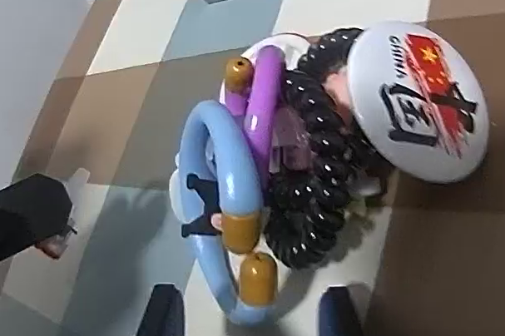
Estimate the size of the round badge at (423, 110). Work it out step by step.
Physical size ≈ 4.2 cm
Edge pixels: (368, 29), (468, 175)
Size in pixels = √((468 − 368)² + (175 − 29)²) = 177 px
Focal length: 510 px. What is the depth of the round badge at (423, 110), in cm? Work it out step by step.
Depth = focal length × physical size ÷ size in pixels = 510 × 4.2 ÷ 177 = 12.1 cm
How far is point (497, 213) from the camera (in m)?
0.11
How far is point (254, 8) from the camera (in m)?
0.21
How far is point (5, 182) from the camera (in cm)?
98.0
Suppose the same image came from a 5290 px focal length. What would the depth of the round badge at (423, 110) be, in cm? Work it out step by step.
Depth = focal length × physical size ÷ size in pixels = 5290 × 4.2 ÷ 177 = 125.5 cm
